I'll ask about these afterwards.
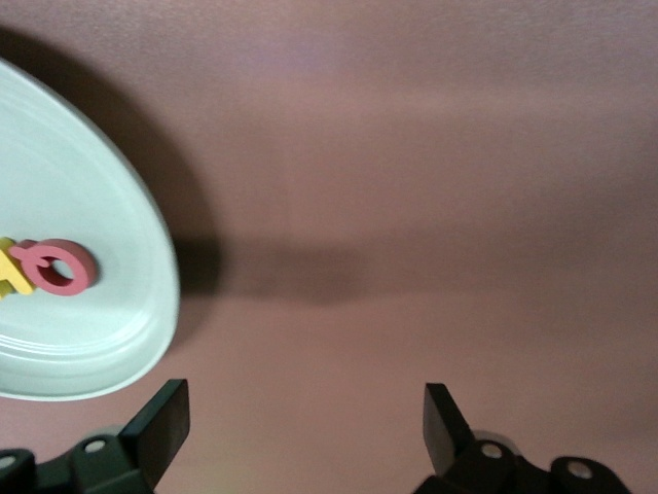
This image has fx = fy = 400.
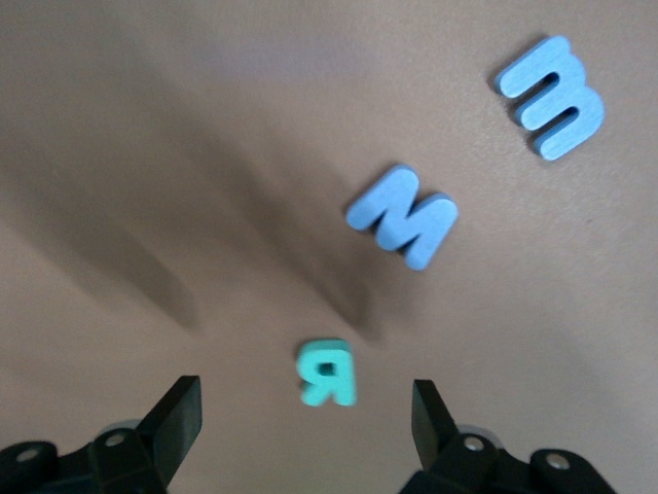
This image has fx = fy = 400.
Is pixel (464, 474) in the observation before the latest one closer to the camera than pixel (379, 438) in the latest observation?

Yes.

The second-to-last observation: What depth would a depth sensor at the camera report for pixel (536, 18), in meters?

0.154 m.

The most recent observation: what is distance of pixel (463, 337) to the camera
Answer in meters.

0.182 m.

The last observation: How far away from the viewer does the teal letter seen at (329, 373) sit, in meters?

0.188 m.

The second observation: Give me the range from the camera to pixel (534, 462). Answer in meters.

0.099 m.

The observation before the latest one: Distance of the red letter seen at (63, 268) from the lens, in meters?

0.210 m.

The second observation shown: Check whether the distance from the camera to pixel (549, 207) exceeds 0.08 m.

Yes.

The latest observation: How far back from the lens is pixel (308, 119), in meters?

0.150 m.

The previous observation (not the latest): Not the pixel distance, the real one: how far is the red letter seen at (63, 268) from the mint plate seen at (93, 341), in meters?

0.053 m.

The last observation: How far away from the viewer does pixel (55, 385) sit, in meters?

0.216 m.

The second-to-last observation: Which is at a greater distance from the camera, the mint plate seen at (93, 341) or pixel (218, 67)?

The mint plate seen at (93, 341).

